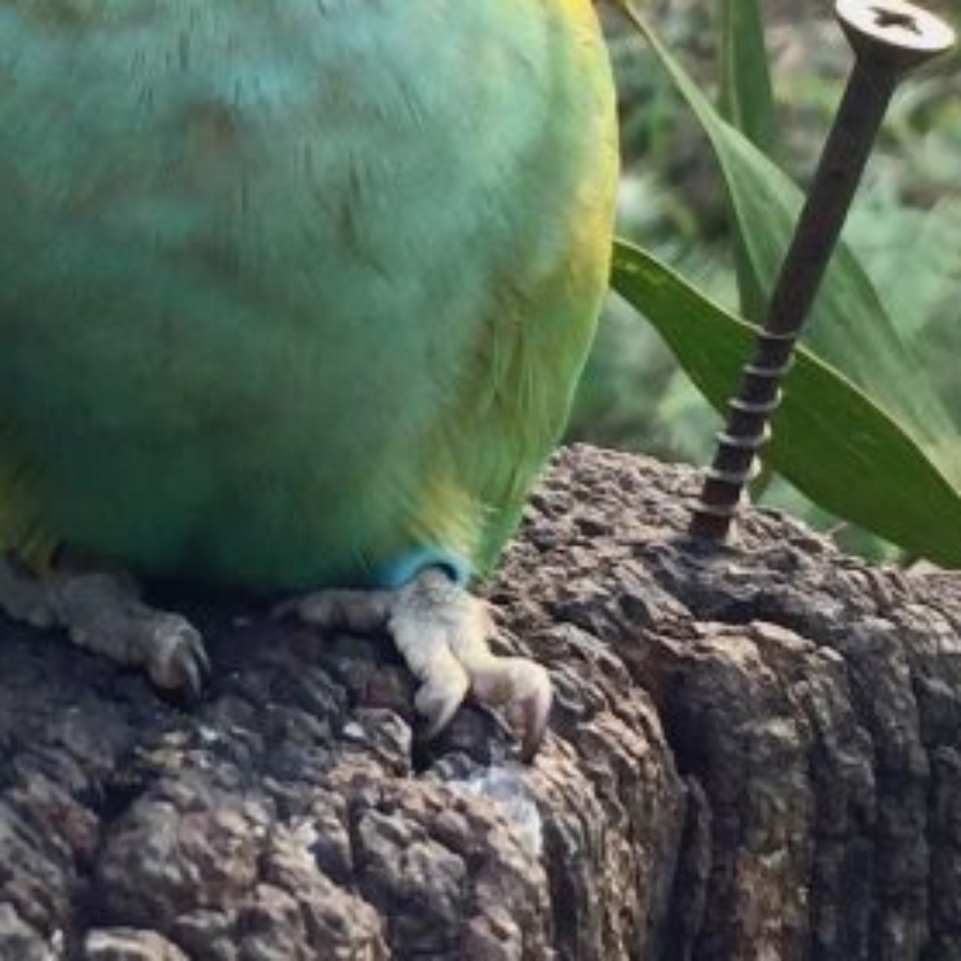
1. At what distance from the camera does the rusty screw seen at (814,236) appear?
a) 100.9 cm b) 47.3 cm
b)
